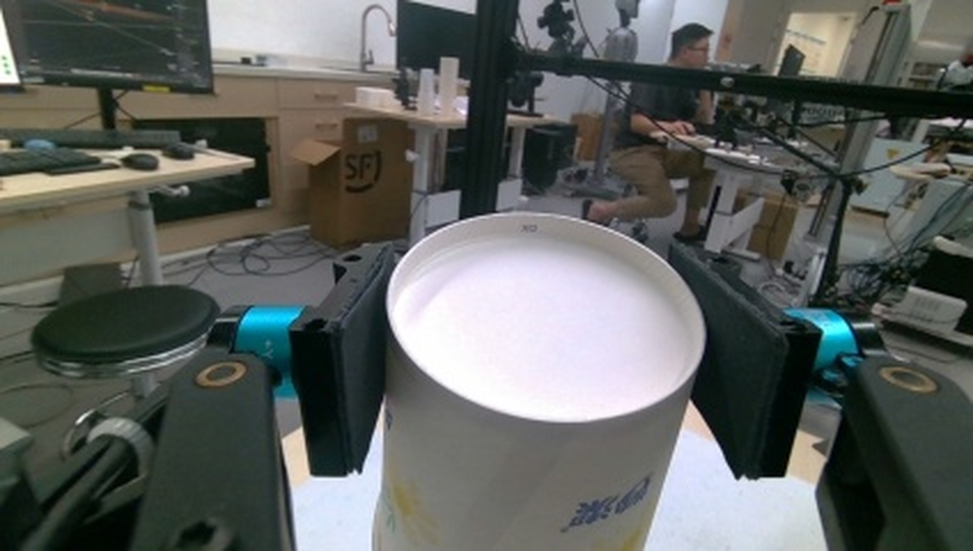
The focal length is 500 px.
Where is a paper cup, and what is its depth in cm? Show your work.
Pixel: (545, 317)
Edges: (388, 377), (688, 395)
Size in pixels = √((688 − 388)² + (395 − 377)²) = 301 px
Actual size ≈ 4.8 cm
Depth = focal length × actual size ÷ size in pixels = 500 × 4.8 ÷ 301 = 8.0 cm
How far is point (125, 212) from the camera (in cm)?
158.0
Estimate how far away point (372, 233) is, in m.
2.643
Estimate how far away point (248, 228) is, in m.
2.569
